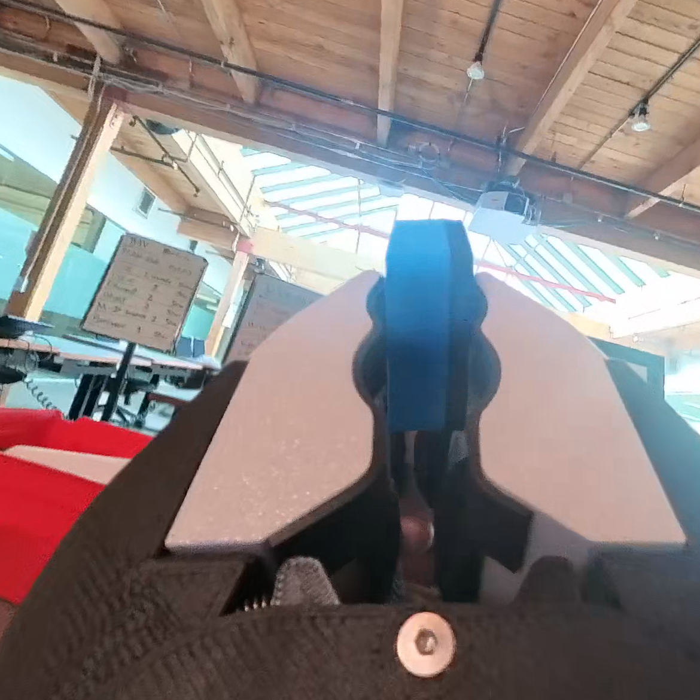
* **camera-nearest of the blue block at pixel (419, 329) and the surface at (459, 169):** blue block at pixel (419, 329)
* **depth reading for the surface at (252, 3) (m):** 3.54
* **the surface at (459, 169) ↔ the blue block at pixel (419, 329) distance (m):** 4.64
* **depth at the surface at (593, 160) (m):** 3.86
